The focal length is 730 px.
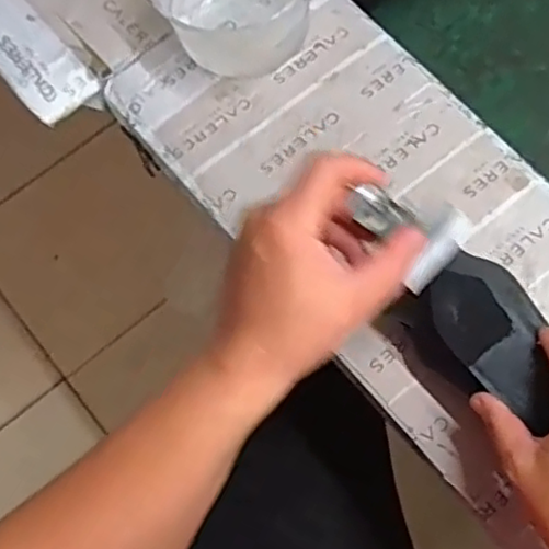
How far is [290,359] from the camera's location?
36.3cm

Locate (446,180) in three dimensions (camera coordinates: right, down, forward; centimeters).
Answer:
(12.4, -6.7, 51.6)

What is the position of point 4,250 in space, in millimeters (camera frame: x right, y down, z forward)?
(-522, -41, 1548)

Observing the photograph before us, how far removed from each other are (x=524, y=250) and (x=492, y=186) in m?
0.053

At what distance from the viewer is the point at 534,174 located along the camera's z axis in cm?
51.0

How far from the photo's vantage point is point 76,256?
153.9cm

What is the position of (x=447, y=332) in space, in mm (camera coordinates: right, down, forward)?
(104, 35, 422)

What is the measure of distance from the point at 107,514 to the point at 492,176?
336mm

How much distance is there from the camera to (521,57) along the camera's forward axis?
0.619 m

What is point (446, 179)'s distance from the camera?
516 mm

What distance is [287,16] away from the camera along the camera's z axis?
526 mm

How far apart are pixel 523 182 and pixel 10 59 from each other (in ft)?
1.309

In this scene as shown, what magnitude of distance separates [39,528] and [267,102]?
339 mm

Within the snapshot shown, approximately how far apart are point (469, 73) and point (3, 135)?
118.1 centimetres

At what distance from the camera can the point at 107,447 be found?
14.95 inches

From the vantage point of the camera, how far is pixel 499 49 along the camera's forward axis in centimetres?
62.6

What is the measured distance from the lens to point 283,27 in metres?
0.539

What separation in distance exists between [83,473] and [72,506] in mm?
17
